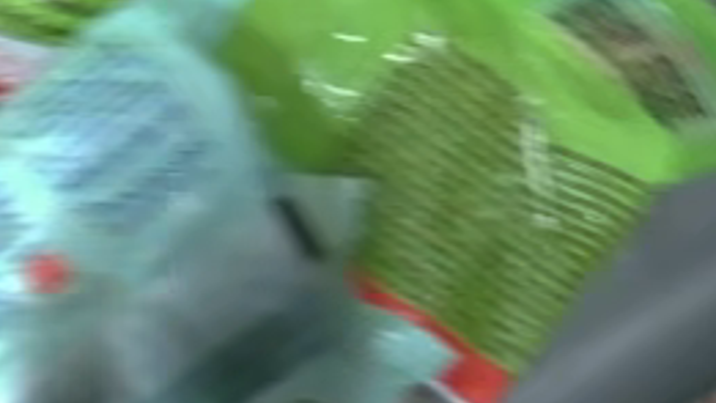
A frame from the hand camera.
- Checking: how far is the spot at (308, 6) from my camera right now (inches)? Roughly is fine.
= 5
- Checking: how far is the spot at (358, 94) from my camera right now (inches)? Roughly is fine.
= 6
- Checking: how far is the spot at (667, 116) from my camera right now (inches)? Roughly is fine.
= 6
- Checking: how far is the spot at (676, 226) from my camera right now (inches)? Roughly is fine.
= 8
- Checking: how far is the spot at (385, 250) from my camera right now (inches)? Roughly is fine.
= 6
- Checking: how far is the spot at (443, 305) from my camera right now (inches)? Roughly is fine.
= 6
